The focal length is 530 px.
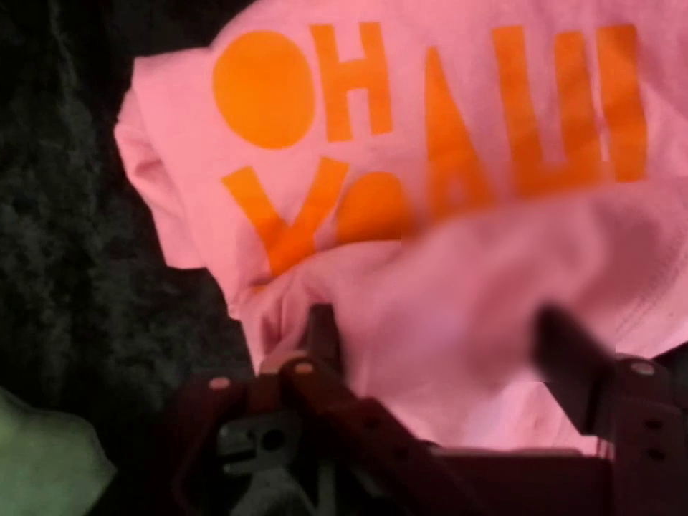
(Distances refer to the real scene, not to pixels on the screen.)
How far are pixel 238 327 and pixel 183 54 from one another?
0.104 m

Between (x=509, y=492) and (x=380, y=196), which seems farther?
(x=380, y=196)

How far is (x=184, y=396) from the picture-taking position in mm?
109

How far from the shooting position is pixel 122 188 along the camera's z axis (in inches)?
8.28

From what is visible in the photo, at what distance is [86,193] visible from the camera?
211mm

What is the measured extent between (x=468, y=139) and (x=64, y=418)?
0.177 m

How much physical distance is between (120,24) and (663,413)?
214 millimetres

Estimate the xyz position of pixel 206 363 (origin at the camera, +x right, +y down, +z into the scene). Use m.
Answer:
(-0.057, 0.044, 0.217)

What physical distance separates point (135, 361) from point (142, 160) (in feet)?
0.281

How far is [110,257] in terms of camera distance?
21.4cm

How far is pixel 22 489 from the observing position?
17.4 centimetres

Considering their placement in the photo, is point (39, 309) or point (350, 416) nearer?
point (350, 416)

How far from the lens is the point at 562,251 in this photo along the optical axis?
6.56 inches

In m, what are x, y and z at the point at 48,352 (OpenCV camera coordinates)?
(-0.125, 0.040, 0.222)

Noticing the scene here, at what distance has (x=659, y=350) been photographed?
17.9 cm

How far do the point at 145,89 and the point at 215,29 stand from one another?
0.046m

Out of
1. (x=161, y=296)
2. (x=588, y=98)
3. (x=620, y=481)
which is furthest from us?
(x=161, y=296)

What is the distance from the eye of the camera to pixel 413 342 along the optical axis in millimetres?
163

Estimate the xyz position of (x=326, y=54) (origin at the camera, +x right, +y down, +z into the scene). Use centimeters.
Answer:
(-0.6, -6.9, 18.0)

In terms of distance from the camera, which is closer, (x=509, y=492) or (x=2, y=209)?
(x=509, y=492)

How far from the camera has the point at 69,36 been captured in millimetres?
204

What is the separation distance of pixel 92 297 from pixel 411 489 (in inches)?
7.19

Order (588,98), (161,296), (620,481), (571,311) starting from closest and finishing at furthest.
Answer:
(620,481), (571,311), (588,98), (161,296)
